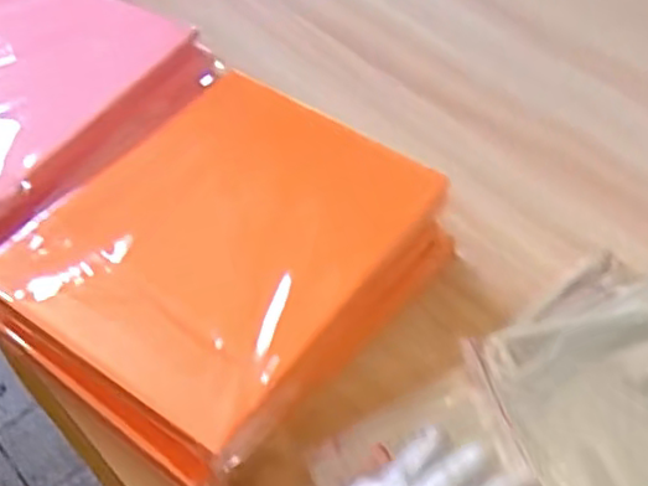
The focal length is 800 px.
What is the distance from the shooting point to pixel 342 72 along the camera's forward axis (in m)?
0.876

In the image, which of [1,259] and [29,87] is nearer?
[1,259]

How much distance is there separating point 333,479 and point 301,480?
0.021m

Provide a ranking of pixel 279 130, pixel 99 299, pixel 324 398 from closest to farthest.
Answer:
pixel 99 299, pixel 324 398, pixel 279 130

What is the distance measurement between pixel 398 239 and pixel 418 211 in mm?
27

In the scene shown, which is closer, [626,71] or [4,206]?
[4,206]

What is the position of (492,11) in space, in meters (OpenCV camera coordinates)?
(0.173, -0.241, 0.860)

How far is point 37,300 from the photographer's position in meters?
0.498

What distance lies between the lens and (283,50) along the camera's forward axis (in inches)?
34.45

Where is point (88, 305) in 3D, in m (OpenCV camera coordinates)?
(-0.153, 0.041, 0.502)

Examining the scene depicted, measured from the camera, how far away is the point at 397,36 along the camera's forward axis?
0.875 m

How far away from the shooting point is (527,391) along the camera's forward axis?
592 mm

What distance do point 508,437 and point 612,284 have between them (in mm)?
174

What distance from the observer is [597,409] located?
0.590 meters

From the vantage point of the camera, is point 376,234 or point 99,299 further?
point 376,234

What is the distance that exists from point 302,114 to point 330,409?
236 millimetres

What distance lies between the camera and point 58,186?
1.831 feet

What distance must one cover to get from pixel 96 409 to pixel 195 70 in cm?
30.9

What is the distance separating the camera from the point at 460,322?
0.668 metres

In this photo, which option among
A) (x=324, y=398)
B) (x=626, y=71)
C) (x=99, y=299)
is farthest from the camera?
(x=626, y=71)

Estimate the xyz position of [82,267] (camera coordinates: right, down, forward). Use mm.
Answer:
(-160, 16, 512)

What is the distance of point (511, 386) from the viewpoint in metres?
0.592

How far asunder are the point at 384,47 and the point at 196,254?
1.242 ft
